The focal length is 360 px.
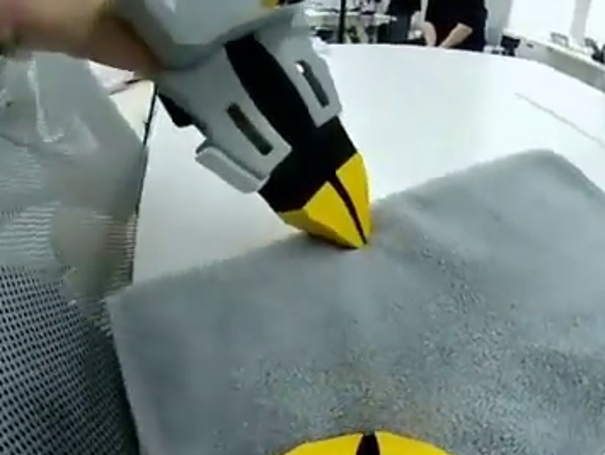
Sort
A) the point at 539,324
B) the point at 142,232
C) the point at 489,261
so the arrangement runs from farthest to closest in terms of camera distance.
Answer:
the point at 142,232 → the point at 489,261 → the point at 539,324

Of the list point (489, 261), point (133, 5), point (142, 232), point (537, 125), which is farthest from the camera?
point (537, 125)

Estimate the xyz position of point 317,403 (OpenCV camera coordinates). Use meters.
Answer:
(0.004, 0.063, 0.119)

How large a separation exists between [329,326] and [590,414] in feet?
0.40

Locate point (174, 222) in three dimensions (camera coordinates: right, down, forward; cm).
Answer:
(-8.7, -0.5, 23.5)

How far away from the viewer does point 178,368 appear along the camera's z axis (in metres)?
0.14

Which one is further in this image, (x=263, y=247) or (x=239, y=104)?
(x=263, y=247)

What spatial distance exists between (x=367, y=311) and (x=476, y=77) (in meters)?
0.64

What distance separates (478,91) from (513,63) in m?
0.57

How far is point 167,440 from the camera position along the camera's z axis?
0.11 m

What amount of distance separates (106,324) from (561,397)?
0.21 meters

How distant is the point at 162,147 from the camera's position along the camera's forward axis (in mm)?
345

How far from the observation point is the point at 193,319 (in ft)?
0.51

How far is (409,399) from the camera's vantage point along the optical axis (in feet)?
0.38

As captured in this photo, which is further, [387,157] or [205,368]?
[387,157]

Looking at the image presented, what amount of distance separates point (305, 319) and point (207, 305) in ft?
0.16

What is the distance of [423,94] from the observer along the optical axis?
0.47 m

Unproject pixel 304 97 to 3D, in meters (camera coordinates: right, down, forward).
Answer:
(-0.001, -0.063, 0.167)

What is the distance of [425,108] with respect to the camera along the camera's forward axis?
41.0 centimetres

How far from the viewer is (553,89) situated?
0.63m

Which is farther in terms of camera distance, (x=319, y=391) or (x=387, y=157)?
(x=387, y=157)

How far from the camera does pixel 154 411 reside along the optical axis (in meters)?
0.12

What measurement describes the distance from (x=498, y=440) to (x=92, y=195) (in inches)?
10.56
